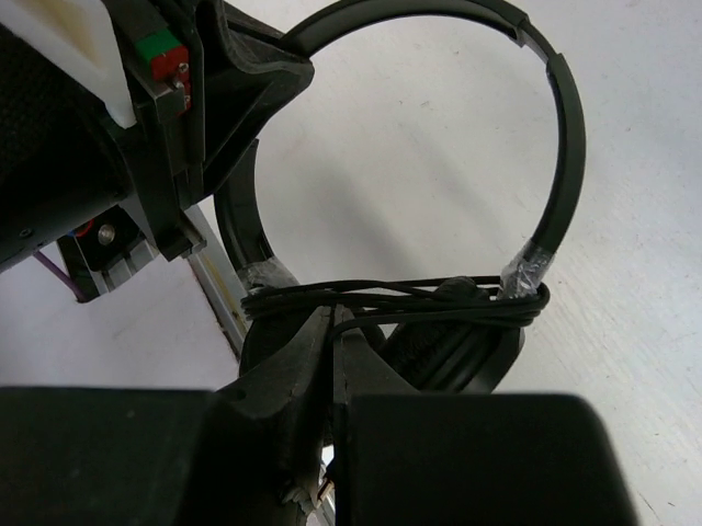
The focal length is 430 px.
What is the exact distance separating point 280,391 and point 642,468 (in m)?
0.279

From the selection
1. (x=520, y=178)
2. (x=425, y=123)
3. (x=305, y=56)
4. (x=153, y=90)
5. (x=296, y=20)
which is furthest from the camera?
(x=296, y=20)

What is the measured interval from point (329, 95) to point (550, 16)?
17.3 cm

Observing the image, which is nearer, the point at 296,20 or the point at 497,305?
the point at 497,305

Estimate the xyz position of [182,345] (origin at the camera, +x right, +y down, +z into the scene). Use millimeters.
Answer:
(-147, 66, 372)

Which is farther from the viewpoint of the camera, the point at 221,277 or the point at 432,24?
the point at 221,277

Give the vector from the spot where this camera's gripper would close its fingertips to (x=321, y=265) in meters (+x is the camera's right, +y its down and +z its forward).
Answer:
(-0.017, -0.020, 0.190)

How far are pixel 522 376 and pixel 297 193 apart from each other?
218 millimetres

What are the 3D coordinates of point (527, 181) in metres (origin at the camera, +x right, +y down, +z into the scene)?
(0.122, -0.061, 0.298)

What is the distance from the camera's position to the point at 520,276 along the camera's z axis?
6.04 inches

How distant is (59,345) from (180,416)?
48.0 cm

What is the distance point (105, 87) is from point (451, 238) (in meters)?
0.261

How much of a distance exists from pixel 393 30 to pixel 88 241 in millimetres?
338

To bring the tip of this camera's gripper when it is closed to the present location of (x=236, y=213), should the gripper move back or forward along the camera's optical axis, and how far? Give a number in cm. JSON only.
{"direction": "forward", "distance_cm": 5.5}

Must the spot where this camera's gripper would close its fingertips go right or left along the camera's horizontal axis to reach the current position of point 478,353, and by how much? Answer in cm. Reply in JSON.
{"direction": "right", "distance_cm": 5.0}

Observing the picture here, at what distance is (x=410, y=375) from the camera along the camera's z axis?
147 millimetres

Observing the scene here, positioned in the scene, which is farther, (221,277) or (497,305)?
(221,277)

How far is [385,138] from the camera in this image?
0.335m

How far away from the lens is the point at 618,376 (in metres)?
0.267

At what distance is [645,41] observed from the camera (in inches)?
11.19

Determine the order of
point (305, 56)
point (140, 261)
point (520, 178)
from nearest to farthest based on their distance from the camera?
point (305, 56) → point (520, 178) → point (140, 261)

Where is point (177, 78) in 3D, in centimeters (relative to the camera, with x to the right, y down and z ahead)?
(-3.4, -3.8, 8.4)

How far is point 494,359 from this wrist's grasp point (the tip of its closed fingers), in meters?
0.058

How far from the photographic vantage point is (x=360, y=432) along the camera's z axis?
32 mm

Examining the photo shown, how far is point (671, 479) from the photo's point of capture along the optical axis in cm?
25.2

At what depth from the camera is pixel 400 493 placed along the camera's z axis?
0.029 m

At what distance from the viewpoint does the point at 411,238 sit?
12.57 inches
